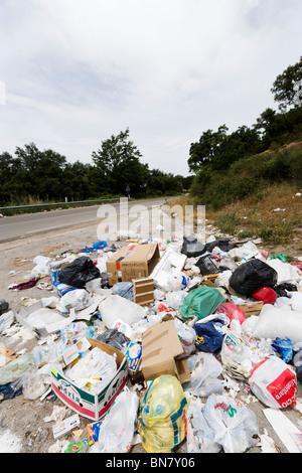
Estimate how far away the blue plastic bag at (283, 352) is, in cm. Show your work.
Edge pixels: (286, 337), (286, 363)
True size ≈ 20.8 cm
Apparent size = 363 − 337 = 26 px
Focal length ≈ 190 px
Distance = focal length × true size / apparent size = 190 × 20.8 / 26 = 152.0 cm
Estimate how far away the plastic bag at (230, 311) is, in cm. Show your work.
Edge pixels: (219, 306), (244, 320)
True size ≈ 29.9 cm
Apparent size = √((244 − 219)² + (320 − 306)²) = 29 px
Distance = focal length × true size / apparent size = 190 × 29.9 / 29 = 195.9 cm
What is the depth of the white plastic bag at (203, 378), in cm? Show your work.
Edge pixels: (203, 353), (203, 397)
True size ≈ 32.1 cm
Apparent size = 397 − 353 = 44 px
Distance = focal length × true size / apparent size = 190 × 32.1 / 44 = 138.6 cm
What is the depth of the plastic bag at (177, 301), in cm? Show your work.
Edge pixels: (166, 295), (186, 295)
True size ≈ 24.4 cm
Apparent size = 186 − 166 = 20 px
Distance = focal length × true size / apparent size = 190 × 24.4 / 20 = 231.8 cm
